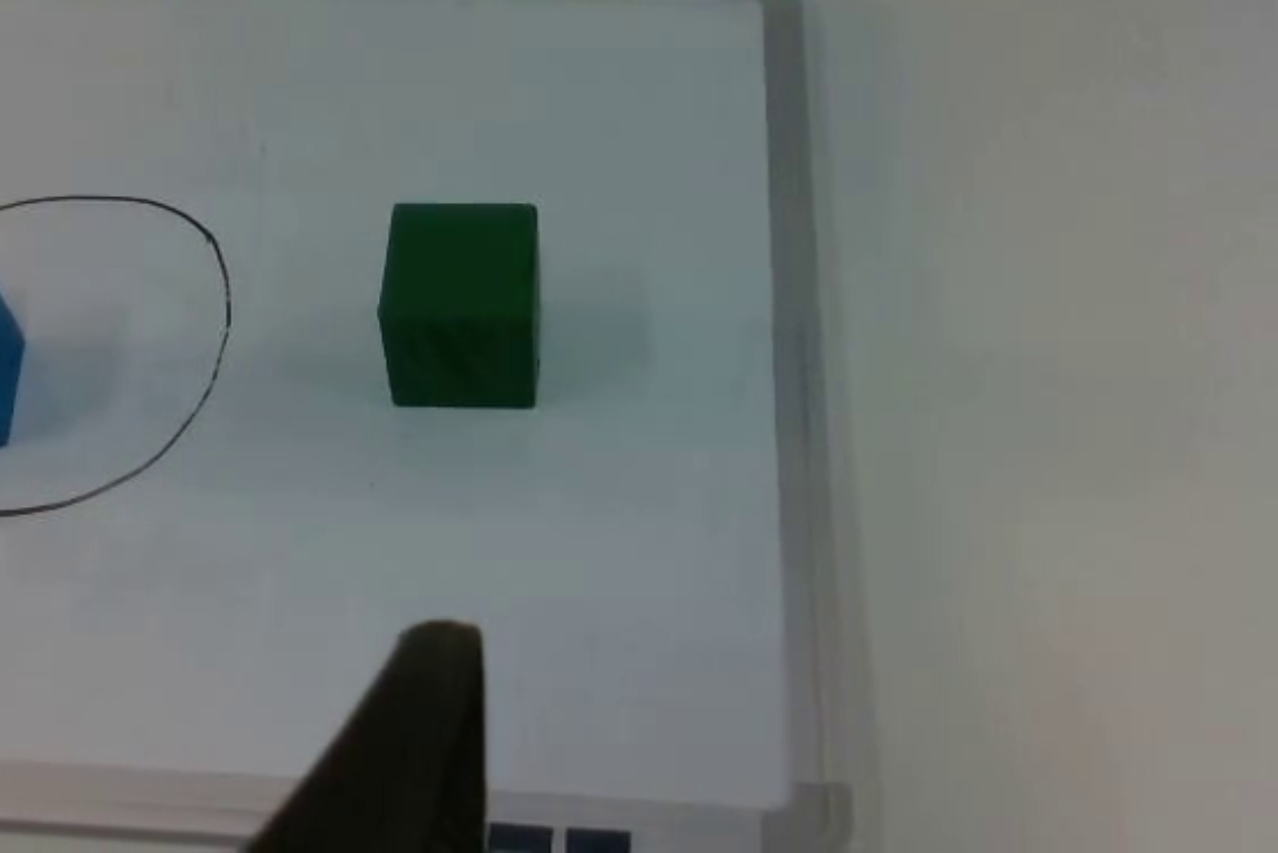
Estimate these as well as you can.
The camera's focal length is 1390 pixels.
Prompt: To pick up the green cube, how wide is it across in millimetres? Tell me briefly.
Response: Approximately 50 millimeters.

